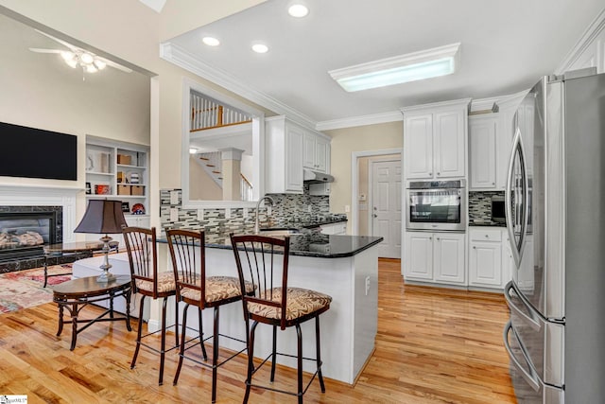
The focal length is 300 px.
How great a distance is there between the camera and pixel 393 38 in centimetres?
277

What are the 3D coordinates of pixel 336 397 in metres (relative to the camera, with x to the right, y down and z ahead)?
(0.21, 1.21, 1.88)

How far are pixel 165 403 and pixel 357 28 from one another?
122 inches

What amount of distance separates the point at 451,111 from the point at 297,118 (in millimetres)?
2344

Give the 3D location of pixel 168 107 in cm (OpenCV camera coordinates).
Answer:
(-129, -91, 292)

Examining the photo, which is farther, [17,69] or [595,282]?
[17,69]

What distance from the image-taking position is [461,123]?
4160 millimetres

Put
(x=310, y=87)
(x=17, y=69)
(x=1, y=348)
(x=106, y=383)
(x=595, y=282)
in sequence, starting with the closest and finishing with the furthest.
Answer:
1. (x=595, y=282)
2. (x=106, y=383)
3. (x=1, y=348)
4. (x=310, y=87)
5. (x=17, y=69)

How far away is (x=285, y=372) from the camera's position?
2176mm

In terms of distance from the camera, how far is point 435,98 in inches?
172

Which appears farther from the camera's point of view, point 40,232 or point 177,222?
point 40,232

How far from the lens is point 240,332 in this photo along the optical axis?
8.07 feet

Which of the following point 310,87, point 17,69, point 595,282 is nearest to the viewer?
point 595,282

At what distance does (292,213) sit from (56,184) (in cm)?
443

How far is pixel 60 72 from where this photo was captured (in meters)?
5.67

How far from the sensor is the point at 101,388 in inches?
77.7

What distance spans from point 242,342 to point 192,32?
270 cm

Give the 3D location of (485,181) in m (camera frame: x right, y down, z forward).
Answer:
(2.59, -0.29, 4.30)

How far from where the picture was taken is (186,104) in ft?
10.2

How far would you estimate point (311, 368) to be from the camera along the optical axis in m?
2.13

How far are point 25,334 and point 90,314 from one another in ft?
1.89

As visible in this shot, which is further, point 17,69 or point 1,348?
point 17,69

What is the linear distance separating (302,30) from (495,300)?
384 cm
